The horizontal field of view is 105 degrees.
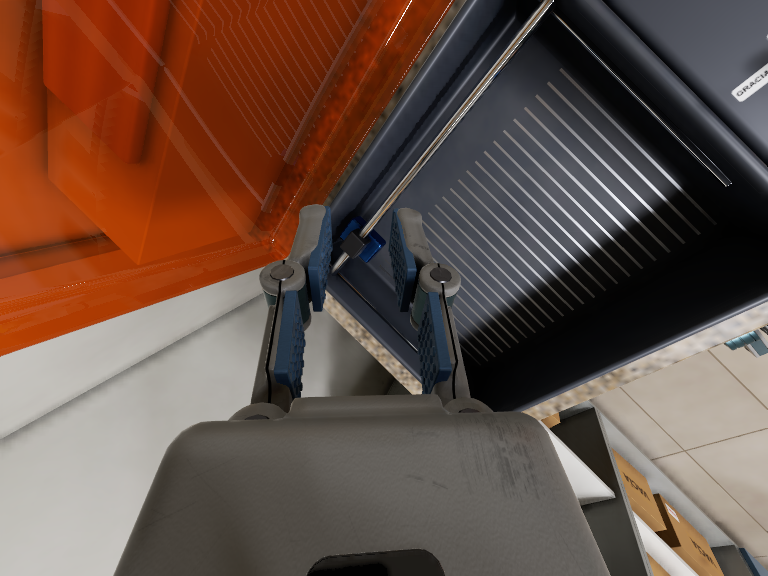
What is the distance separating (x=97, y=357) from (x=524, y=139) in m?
0.945

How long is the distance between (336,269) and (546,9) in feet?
0.868

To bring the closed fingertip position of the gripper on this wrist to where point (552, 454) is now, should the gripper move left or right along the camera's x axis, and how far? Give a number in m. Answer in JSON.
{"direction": "right", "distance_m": 0.041}

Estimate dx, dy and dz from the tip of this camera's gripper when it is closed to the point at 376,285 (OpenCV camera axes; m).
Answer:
(0.000, 0.015, 0.250)

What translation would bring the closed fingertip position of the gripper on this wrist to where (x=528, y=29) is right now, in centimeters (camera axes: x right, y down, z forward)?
(10.6, -15.4, 6.3)

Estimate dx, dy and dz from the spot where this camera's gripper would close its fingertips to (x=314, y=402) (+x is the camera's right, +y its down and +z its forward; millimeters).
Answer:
(-4, 42, -73)

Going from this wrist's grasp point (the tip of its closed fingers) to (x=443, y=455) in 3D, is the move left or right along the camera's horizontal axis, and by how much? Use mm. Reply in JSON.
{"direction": "right", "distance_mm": 20}

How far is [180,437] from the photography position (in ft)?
0.167

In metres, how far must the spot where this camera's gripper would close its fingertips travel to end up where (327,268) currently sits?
0.018

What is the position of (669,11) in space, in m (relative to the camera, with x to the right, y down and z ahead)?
(0.156, -0.151, 0.162)

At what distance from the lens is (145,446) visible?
77.1cm

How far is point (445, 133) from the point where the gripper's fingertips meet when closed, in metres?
0.161

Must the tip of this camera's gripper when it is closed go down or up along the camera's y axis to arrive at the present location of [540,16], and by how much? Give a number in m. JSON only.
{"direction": "up", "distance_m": 0.158}

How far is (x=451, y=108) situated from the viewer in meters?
0.297

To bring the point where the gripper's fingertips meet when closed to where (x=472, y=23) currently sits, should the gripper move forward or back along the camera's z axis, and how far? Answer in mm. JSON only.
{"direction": "forward", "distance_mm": 73}

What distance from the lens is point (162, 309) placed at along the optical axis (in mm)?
751

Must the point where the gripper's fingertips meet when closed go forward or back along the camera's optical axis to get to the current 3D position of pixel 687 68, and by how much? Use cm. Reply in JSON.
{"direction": "forward", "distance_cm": 3.3}

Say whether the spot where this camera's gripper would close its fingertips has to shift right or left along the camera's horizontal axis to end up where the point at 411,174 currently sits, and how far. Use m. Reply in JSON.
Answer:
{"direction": "right", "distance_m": 0.034}

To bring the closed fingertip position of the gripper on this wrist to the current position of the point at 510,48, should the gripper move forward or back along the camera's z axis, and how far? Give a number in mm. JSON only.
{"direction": "forward", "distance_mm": 70}
